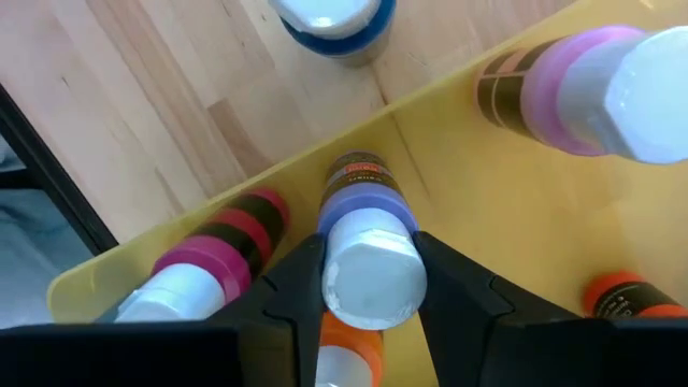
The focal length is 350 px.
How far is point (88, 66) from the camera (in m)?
0.18
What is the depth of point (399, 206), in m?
0.11
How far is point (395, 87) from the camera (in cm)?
16.9
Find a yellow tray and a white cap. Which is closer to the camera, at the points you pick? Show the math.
Yellow tray: pixel (557, 216), depth ≈ 17.8 cm
White cap: pixel (373, 273), depth ≈ 8.7 cm
Depths: 8.7 < 17.8
Answer: white cap
